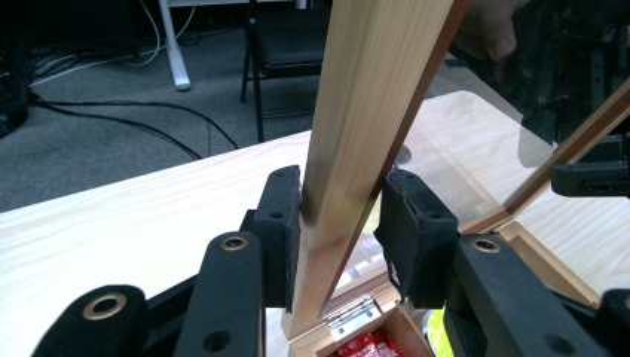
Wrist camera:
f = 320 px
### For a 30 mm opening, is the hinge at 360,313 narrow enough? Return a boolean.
True

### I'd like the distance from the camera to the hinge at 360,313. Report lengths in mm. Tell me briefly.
Roughly 219 mm from the viewpoint.

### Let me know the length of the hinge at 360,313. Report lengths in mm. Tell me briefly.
close to 36 mm

